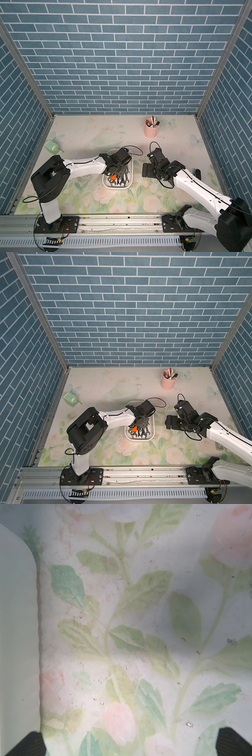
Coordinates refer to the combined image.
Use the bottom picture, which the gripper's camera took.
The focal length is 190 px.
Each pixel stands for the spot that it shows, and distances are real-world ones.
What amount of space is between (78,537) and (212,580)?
135 millimetres

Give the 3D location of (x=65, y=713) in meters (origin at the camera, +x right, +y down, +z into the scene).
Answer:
(-0.063, 0.082, 0.202)

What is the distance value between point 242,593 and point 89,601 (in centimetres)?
13.9

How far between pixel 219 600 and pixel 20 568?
177 millimetres

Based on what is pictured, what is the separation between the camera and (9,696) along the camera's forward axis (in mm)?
151

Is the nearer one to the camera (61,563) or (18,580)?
(18,580)

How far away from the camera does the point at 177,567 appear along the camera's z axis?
17.3 cm

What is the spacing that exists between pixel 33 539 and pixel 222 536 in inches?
7.42

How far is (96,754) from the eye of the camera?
0.643 ft

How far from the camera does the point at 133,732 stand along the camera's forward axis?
187 mm

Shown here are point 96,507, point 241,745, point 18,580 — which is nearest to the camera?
point 241,745

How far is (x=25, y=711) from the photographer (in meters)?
0.174

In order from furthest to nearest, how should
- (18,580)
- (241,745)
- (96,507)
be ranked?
(96,507)
(18,580)
(241,745)

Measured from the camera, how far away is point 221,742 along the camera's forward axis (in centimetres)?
9.1

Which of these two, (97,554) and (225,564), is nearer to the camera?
(225,564)

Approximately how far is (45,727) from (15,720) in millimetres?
56

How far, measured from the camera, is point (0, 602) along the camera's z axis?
0.141 metres

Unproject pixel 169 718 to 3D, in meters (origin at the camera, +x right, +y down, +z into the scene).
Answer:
(0.040, 0.076, 0.180)

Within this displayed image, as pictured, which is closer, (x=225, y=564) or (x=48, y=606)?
(x=225, y=564)

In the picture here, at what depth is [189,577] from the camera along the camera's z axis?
6.76 inches

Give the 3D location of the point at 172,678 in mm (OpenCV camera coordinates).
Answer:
(43, 41, 178)

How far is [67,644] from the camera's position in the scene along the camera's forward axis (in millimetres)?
198

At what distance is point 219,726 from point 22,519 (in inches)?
10.88
